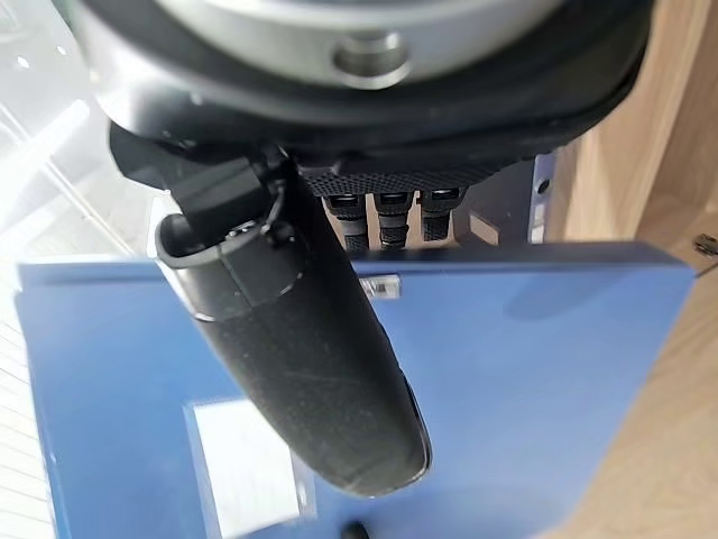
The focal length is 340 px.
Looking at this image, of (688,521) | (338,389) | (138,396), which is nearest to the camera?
(338,389)

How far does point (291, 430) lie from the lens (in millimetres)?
74

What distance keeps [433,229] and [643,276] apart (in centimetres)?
8.8

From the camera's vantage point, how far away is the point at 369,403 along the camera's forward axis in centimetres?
7.5

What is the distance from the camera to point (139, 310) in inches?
5.47

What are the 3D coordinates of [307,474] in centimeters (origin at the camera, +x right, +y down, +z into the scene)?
(-2.8, 11.4, 20.1)

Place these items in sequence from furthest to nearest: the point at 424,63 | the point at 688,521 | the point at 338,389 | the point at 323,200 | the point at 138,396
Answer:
1. the point at 688,521
2. the point at 138,396
3. the point at 323,200
4. the point at 338,389
5. the point at 424,63

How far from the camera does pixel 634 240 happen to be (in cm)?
15.3

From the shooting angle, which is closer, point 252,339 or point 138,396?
point 252,339

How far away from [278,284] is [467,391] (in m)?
0.138

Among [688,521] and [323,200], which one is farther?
[688,521]

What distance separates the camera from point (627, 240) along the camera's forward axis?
15.3cm

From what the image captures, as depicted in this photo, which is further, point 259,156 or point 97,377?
point 97,377

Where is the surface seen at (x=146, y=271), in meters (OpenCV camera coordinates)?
(-0.082, -0.003, 0.135)

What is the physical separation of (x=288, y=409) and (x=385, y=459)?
0.091ft

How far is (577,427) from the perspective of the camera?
20.0 centimetres

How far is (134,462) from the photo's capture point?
0.166 metres

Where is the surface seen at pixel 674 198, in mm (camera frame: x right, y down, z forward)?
(606, -155, 641)

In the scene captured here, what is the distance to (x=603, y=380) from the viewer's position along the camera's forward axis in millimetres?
170

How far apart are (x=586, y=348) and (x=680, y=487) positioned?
0.470 m

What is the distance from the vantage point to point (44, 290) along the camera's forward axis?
13.6 cm

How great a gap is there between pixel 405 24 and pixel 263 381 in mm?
62

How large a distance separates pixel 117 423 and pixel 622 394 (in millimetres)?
252
